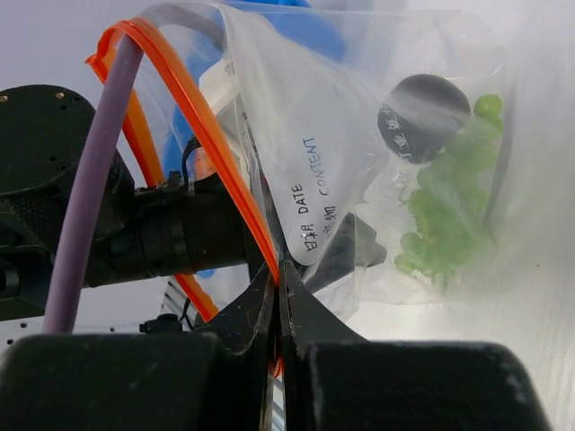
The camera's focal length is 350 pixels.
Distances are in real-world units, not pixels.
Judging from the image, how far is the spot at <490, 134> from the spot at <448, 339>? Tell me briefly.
I'd say 18.0 centimeters.
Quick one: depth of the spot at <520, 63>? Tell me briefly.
Maybe 29.6 centimeters.
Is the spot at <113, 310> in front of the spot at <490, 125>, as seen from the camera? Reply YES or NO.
NO.
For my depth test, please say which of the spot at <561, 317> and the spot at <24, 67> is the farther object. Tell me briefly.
The more distant is the spot at <24, 67>.
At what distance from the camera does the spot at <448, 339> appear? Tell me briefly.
The spot at <448, 339> sits about 30.2 centimeters away.
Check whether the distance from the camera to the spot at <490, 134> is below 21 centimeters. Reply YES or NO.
NO.
